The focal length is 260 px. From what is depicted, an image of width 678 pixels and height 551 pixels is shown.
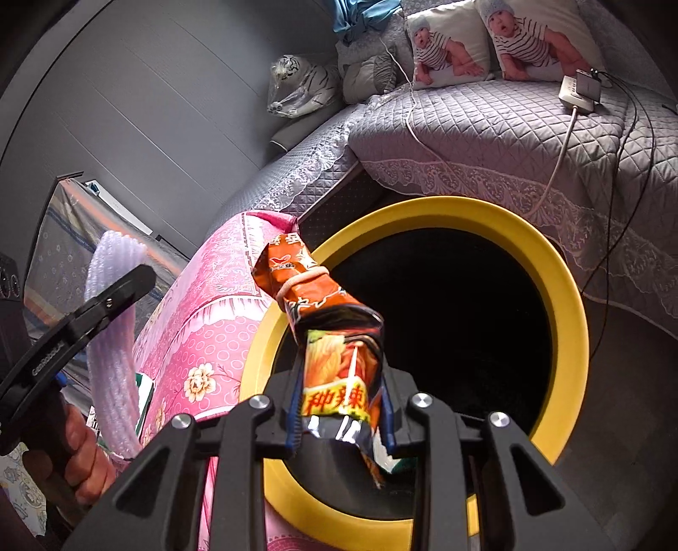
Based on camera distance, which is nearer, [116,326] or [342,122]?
[116,326]

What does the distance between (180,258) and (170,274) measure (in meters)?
0.166

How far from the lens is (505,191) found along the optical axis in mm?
446

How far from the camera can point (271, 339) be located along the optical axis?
0.822 ft

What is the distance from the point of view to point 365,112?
1025 mm

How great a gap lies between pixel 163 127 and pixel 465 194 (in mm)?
2023

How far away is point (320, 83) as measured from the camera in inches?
55.27

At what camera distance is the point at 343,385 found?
0.069m

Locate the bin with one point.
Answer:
[568,305]

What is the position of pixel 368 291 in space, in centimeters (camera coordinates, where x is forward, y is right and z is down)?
(27.4, 3.1, 0.3)

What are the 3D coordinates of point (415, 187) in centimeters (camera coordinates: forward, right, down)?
(80.9, 26.0, -34.1)

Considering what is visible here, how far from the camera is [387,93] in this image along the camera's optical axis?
1.042m

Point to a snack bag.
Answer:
(331, 331)

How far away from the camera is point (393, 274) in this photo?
0.258m

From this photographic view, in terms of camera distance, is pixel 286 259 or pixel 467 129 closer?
pixel 286 259

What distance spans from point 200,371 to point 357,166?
1.036 metres

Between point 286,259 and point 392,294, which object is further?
point 392,294

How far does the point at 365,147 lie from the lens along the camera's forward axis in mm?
877

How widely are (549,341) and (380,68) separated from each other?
149.5cm
